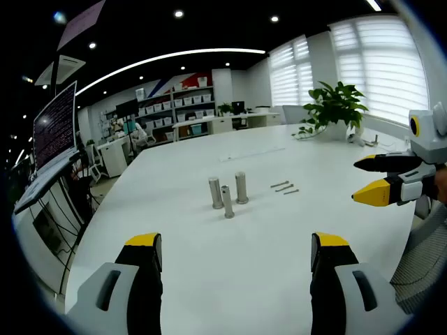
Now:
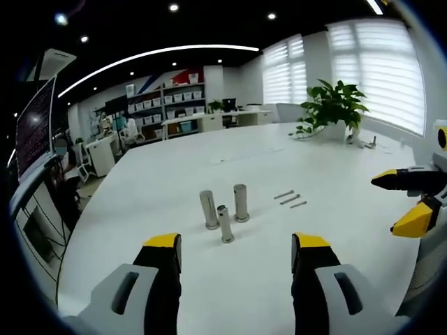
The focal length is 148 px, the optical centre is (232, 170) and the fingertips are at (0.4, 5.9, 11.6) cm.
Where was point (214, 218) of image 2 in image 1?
[219, 200]
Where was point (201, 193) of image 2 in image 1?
[210, 180]
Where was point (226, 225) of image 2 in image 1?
[228, 202]
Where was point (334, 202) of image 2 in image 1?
[325, 191]
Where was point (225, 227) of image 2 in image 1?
[228, 203]
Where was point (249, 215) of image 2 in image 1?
[248, 198]
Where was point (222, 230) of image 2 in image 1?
[225, 209]
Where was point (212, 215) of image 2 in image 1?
[218, 198]
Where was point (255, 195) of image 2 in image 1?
[255, 184]
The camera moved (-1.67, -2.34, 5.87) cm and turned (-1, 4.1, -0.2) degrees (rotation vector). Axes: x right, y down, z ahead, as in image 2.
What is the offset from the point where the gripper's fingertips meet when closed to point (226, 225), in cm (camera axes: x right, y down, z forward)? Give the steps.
In image 1: (228, 202)
Lens distortion: small
Without the rotation = (228, 202) rotated by (1, -4.1, 0.2) degrees = (217, 199)
Parallax in y = 199 - 225 = -26 px
Pixels from centre = 199 - 170 = 29 px
Depth = (focal length · move down - pixels from centre · move ahead) / parallax = (148 · (-2.34) - 29 · 5.87) / (-26) = (-346.32 - 170.23) / (-26) = -516.55 / (-26) = 19.9 cm
Right of the camera ≈ -0.9 cm
Down from the camera ≈ 7.7 cm
From the fingertips = (right, down, depth) - fingertips = (-0.9, 7.7, 19.9) - (0.4, 5.9, 11.6) = (-1.3, 1.8, 8.3) cm
Between the fingers? no
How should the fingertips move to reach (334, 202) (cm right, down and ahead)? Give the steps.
In image 1: (325, 191)
Lens distortion: too large to triangulate
Depth ≈ 25.0 cm
Right of the camera ≈ 21.1 cm
Down from the camera ≈ 6.7 cm
From the fingertips = (right, down, depth) - fingertips = (21.1, 6.7, 25.0) - (0.4, 5.9, 11.6) = (20.7, 0.8, 13.4) cm
Between the fingers? no
